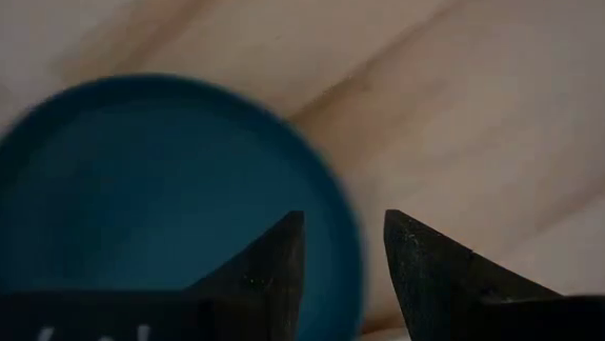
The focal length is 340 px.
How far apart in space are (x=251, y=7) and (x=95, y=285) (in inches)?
6.73

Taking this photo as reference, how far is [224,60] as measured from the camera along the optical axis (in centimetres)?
16.6

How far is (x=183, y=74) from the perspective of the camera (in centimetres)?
16.7

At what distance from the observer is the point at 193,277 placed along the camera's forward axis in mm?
193

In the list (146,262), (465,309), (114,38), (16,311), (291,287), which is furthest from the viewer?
(146,262)

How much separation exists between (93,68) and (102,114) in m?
0.022

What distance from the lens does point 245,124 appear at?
17.4 cm

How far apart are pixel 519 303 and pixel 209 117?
15.6 cm

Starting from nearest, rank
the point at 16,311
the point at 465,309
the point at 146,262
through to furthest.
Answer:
the point at 16,311
the point at 465,309
the point at 146,262

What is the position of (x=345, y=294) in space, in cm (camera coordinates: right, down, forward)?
(2.5, 7.0, 19.3)

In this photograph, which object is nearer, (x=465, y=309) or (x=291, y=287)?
(x=465, y=309)

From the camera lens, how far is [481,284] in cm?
5.9

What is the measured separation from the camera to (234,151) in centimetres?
17.8

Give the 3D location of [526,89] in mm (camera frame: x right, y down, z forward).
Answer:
(117, -42, 171)

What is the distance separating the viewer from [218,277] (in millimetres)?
65

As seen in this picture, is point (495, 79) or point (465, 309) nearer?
point (465, 309)

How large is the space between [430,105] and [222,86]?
10.6cm

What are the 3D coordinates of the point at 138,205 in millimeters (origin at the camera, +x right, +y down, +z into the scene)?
(-87, 19, 185)

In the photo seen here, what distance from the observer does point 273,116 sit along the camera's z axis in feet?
0.563

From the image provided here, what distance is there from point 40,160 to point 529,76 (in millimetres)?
254

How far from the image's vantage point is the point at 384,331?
0.205 m

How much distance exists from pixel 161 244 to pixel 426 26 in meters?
0.179

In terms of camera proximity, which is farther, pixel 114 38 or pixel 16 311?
pixel 114 38
